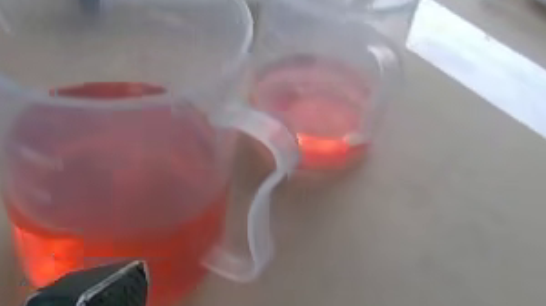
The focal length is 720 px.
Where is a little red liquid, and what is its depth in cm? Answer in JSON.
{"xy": [301, 88], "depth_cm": 31.7}
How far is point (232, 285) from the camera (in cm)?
28.1
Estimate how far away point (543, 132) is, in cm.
37.2
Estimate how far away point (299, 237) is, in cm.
30.2
